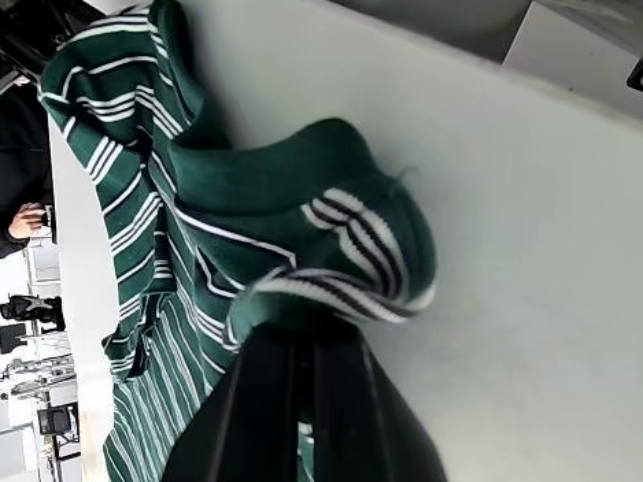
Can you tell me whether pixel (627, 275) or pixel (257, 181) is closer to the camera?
pixel (627, 275)
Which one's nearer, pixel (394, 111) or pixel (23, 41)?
pixel (394, 111)
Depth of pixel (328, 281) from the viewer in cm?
8.3
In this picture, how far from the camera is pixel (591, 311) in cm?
7.2
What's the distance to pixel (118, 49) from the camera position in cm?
18.6
